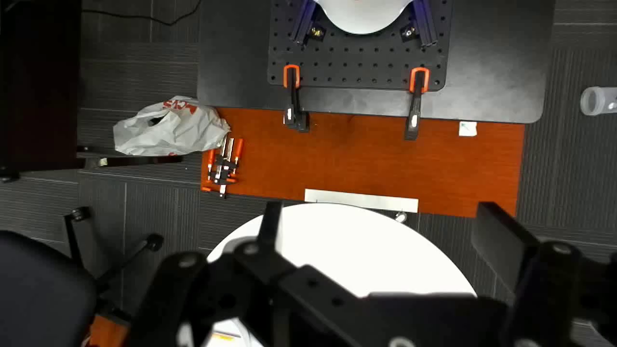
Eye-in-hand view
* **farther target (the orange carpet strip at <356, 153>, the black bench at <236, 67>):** the orange carpet strip
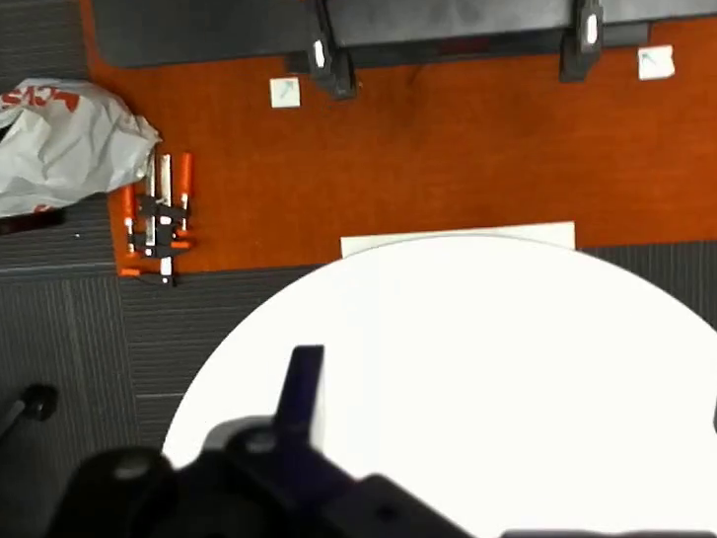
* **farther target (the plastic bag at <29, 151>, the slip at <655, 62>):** the slip
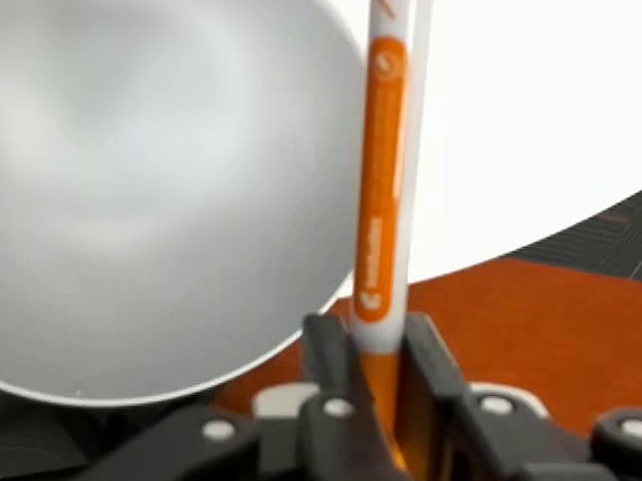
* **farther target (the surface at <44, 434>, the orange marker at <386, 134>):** the surface at <44, 434>
